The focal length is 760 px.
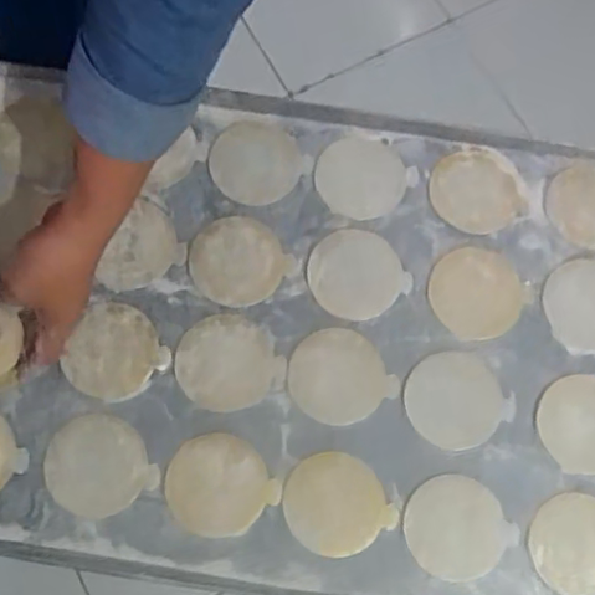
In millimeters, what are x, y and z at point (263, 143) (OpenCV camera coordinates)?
(-30, -134, 665)

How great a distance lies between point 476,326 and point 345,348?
0.362 feet

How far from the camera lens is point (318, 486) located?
1.909 feet

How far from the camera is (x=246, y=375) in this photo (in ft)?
1.974

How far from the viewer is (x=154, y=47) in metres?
0.399

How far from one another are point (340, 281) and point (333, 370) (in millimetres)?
76

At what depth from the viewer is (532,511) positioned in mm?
591

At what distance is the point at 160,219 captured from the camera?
63.5cm

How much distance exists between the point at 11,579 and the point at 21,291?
652 mm

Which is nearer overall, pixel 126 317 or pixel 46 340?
pixel 46 340

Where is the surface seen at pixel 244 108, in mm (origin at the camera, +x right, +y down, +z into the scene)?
(-47, -165, 667)

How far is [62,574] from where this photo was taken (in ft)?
3.240

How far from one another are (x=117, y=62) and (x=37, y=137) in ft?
0.902

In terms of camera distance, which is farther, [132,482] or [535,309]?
[535,309]

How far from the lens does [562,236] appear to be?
66.2cm

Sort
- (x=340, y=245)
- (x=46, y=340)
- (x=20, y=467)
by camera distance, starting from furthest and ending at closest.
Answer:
(x=340, y=245)
(x=20, y=467)
(x=46, y=340)

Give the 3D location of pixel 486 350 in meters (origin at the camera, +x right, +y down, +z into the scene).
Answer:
(0.153, 0.044, 0.628)

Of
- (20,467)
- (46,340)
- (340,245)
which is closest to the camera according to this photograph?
(46,340)

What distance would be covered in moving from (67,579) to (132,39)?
32.07 inches

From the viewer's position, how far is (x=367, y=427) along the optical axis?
0.599 m

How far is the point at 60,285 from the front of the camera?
0.497 meters

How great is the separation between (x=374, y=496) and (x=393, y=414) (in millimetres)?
66
